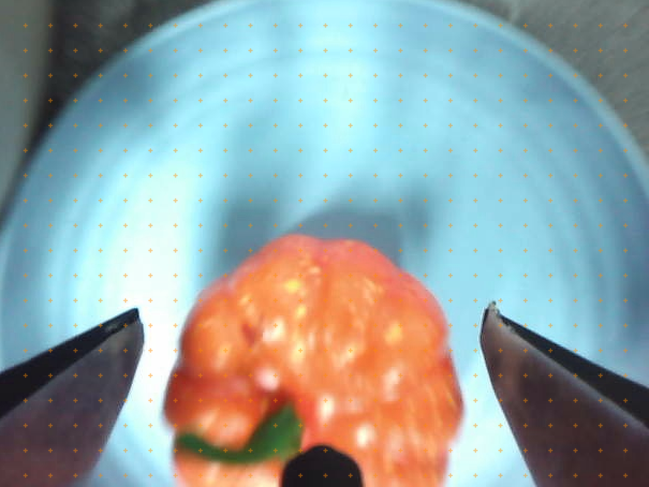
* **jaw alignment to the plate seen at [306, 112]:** Left by 0.2 cm, up by 5.0 cm
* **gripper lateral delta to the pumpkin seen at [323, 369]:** Right by 0.2 cm
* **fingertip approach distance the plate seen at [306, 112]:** 4.8 cm
